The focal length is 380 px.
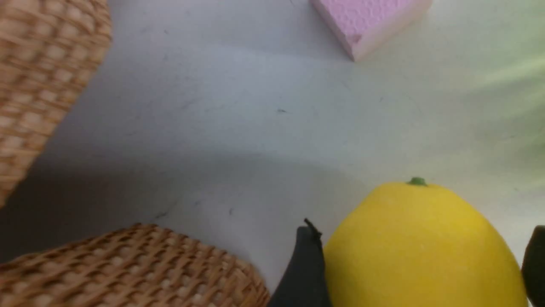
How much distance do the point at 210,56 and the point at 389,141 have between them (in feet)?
0.29

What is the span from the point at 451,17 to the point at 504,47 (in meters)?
0.02

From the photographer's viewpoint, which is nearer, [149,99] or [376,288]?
[376,288]

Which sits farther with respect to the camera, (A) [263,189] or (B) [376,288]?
(A) [263,189]

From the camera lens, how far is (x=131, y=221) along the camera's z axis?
0.18 m

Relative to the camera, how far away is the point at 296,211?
166mm

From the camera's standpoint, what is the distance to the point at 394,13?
0.423 feet

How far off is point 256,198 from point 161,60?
0.08 meters

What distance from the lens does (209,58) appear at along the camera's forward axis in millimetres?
178

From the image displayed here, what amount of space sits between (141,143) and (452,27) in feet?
0.47

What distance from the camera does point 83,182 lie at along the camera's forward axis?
187mm

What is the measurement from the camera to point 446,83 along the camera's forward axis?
0.15 meters

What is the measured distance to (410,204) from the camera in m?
0.10

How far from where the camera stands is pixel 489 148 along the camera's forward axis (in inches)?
5.85

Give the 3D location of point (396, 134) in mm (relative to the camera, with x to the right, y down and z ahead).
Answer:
(49, -10, 156)

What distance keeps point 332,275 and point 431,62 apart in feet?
0.33

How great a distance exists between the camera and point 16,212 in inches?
7.63

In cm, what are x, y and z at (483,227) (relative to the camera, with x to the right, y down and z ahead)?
(5.4, 1.8, 10.1)

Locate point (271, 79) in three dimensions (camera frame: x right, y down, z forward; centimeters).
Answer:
(-0.2, -3.5, 17.1)

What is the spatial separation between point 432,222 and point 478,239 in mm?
11
